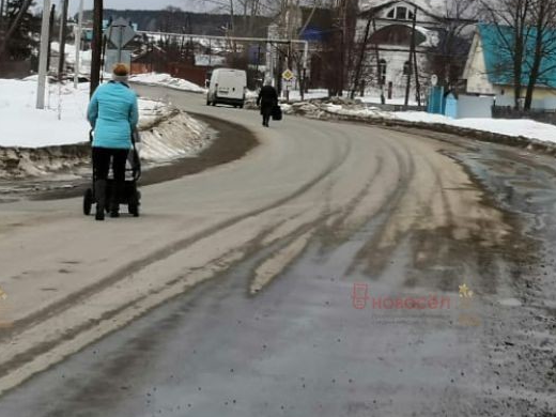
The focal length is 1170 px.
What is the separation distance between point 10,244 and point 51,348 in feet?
14.1

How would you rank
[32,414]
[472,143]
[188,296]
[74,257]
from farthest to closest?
1. [472,143]
2. [74,257]
3. [188,296]
4. [32,414]

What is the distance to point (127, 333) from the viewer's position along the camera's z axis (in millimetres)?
7365

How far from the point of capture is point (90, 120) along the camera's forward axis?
1379 centimetres

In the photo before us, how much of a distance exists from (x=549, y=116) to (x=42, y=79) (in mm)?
28193

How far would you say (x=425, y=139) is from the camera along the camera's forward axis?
39.4 meters

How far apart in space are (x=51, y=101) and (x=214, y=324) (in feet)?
126

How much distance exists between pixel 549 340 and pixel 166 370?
9.22ft

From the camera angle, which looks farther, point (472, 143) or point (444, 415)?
point (472, 143)

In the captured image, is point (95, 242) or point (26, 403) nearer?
point (26, 403)

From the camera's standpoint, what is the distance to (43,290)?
8.65 m

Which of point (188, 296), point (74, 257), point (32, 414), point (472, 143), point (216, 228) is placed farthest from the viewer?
point (472, 143)

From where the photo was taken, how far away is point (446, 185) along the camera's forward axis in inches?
806

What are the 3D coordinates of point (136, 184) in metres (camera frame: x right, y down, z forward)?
(-1.65, -0.29, 13.71)

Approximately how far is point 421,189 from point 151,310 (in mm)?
11695

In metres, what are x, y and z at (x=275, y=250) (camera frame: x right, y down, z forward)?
(-0.02, 0.40, 11.38)

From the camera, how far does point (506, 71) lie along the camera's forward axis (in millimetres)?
71393

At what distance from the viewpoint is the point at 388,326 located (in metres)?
8.11

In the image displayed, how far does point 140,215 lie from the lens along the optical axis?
45.7ft

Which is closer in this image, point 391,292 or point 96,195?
point 391,292

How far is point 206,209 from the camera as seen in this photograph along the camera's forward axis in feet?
49.4

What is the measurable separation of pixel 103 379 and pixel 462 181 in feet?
52.8

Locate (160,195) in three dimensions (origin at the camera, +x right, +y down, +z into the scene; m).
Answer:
(-1.70, -0.20, 17.17)
